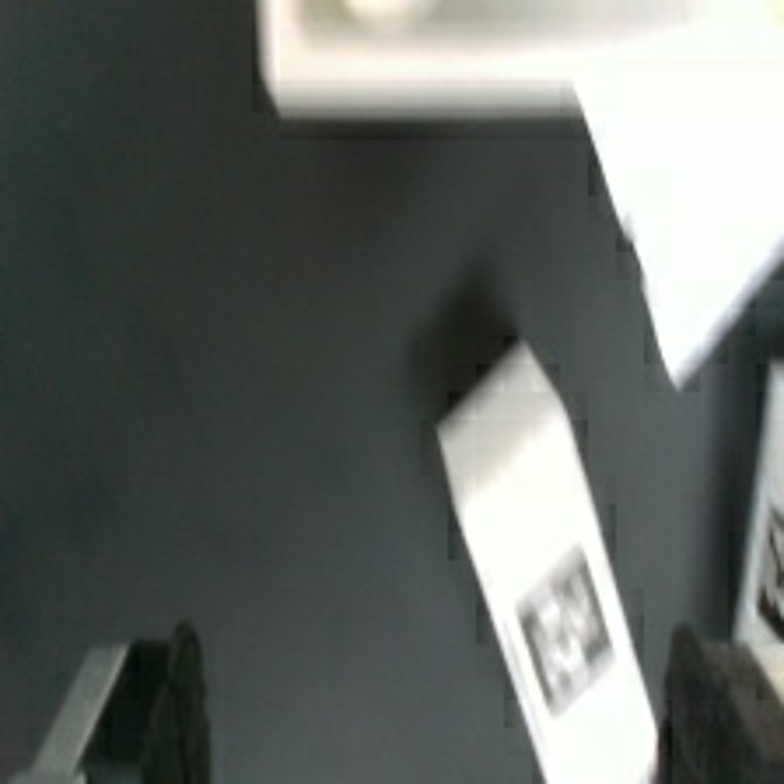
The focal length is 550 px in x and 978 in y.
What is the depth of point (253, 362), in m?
0.159
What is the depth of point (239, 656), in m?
0.173
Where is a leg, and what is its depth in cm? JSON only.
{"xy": [544, 533], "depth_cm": 15.0}
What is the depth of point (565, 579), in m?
0.152
